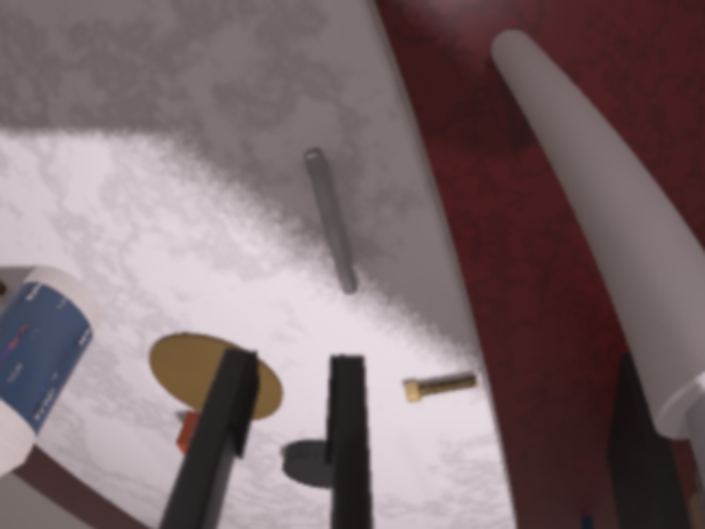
Find the depth of the bolt @ <439, 386>. Answer in m. Format: JSON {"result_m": 0.263}
What depth does the camera see the bottle @ <9, 384> at in m? Format: JSON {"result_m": 0.193}
From where this photo was taken, how far away is the cap @ <306, 462> in m? Format: JSON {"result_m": 0.327}
